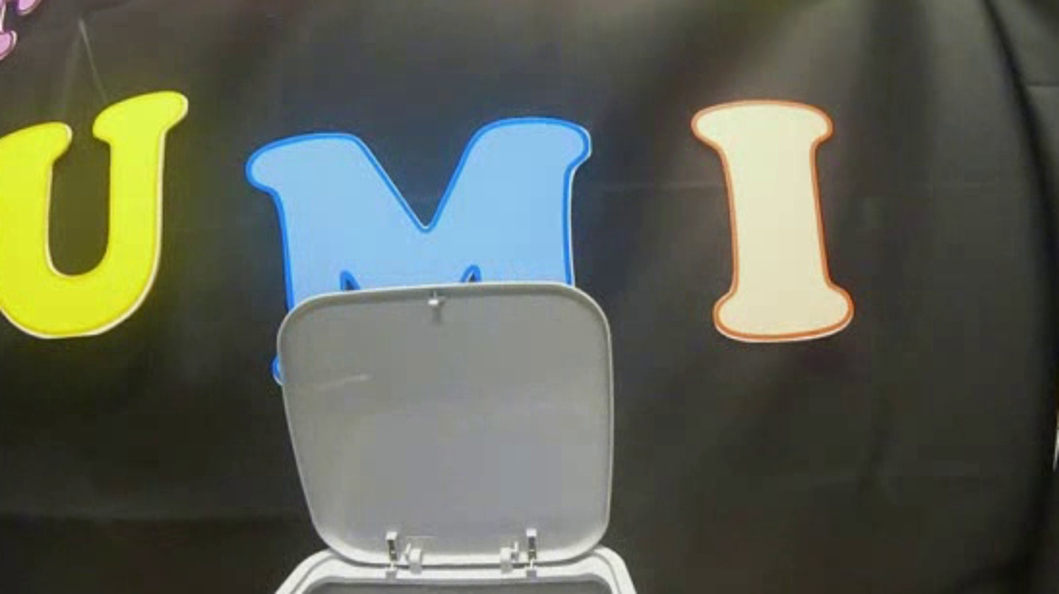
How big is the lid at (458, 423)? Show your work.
Physical size ≈ 19.0 cm
Edge pixels: (291, 429), (610, 419)
Size in the image = √((610 - 291)² + (429 - 419)²) = 319 px
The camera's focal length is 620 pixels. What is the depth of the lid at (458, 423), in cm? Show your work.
Depth = focal length · physical size / size in the image = 620 · 19.0 / 319 = 36.9 cm
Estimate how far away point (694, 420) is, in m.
0.640
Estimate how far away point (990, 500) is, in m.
0.637
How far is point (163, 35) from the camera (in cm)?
50.3
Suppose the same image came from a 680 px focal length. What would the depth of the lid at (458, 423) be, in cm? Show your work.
Depth = focal length · physical size / size in the image = 680 · 19.0 / 319 = 40.5 cm
